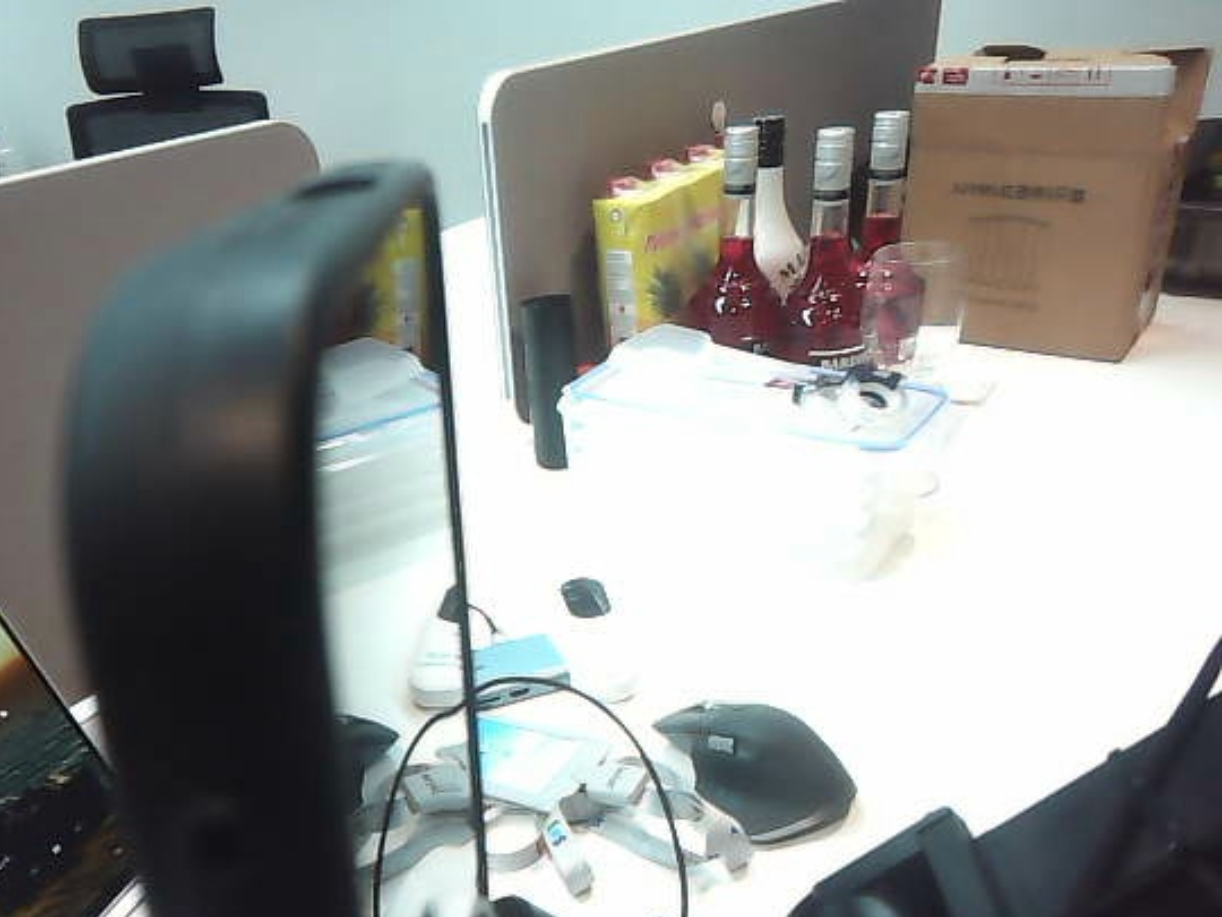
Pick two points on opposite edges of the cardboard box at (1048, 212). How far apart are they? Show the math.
Physical size ~ 29.5 cm
Edge pixels: (1034, 350), (1064, 55)
Apparent size = sqrt((1064 - 1034)**2 + (350 - 55)**2) = 297 px
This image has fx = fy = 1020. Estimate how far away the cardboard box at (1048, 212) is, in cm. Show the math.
Depth = focal length * physical size / apparent size = 1020 * 29.5 / 297 = 101.3 cm
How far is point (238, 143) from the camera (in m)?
0.69
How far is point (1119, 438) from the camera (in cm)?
94.5
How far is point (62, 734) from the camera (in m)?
0.55
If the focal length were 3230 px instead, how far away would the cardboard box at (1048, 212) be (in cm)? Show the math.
Depth = focal length * physical size / apparent size = 3230 * 29.5 / 297 = 320.8 cm
